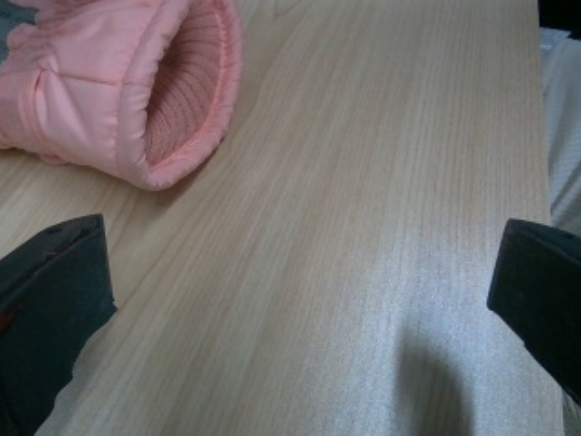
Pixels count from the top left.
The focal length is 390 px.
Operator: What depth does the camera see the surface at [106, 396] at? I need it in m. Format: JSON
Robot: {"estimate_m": 0.096}
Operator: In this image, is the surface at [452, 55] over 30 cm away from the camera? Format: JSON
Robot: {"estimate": false}
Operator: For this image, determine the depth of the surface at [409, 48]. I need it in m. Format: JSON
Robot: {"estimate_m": 0.191}
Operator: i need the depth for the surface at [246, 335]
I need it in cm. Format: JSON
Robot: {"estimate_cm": 10.8}
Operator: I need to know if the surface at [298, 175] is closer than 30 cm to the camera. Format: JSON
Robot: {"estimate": true}
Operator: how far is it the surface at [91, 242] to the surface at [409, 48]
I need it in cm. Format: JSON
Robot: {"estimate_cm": 17.2}
